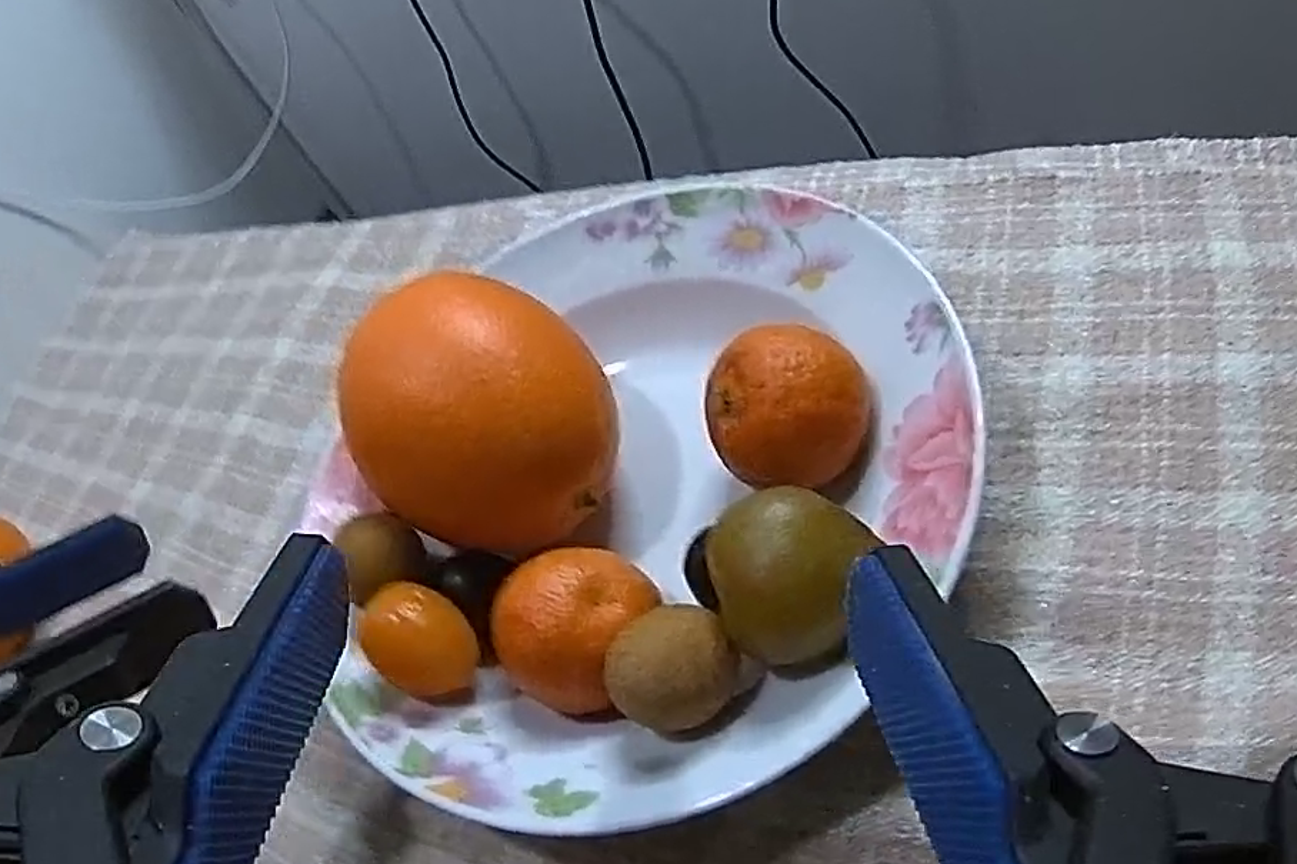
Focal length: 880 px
Q: To move the floral white plate @ x=659, y=280 onto the spot where the large orange @ x=477, y=409 is, which way and how far in camera left/right, up/down and forward/back? Answer in cm. Use signs: + is right and down and forward. Format: JSON
A: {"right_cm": -4.5, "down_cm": 3.2, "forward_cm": -6.0}
Q: Is the large orange @ x=477, y=409 wider than 5.7 cm in width? Format: JSON
A: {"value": true}
